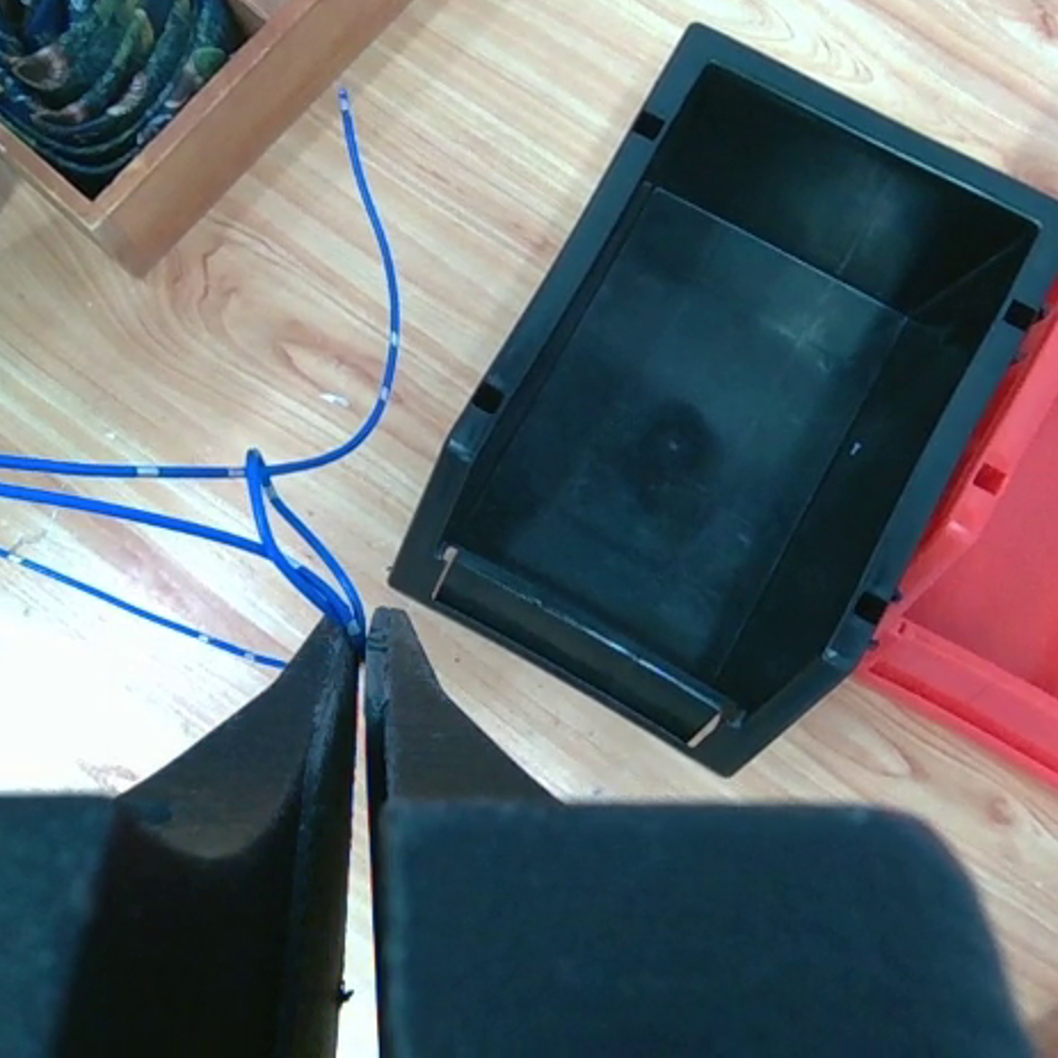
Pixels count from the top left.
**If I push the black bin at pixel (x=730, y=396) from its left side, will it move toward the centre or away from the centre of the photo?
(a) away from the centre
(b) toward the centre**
a

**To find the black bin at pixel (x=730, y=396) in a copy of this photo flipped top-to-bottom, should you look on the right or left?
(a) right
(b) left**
a

